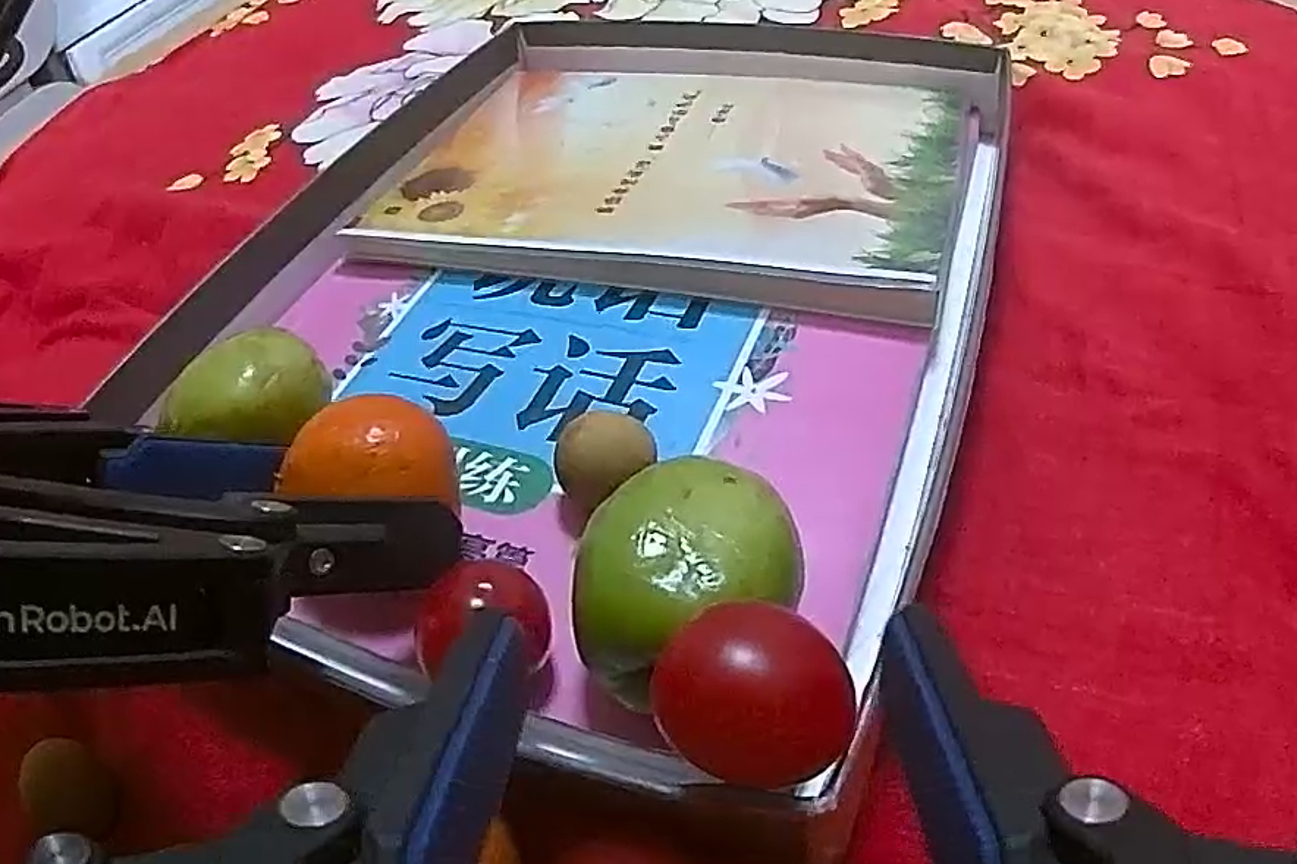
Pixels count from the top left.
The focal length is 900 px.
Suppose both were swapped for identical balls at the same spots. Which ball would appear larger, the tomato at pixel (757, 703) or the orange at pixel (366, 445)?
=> The tomato.
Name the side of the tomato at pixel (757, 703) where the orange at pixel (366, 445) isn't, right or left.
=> Right.
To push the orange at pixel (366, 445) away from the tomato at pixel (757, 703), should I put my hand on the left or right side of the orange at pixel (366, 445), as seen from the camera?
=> Right.
